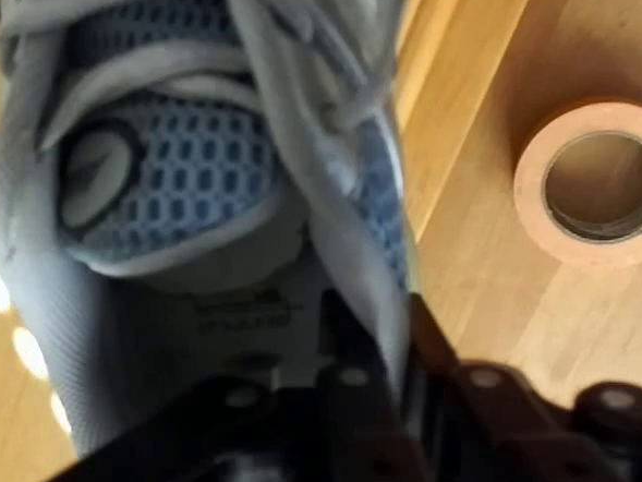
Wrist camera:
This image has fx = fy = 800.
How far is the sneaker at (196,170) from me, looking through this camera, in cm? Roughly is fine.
Approx. 14 cm
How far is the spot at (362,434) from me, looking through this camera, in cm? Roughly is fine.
Approx. 11 cm
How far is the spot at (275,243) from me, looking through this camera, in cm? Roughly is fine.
Approx. 15 cm
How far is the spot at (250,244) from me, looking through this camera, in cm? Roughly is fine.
Approx. 15 cm
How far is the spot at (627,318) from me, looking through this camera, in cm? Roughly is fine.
Approx. 66 cm
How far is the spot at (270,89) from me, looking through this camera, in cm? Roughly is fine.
Approx. 14 cm
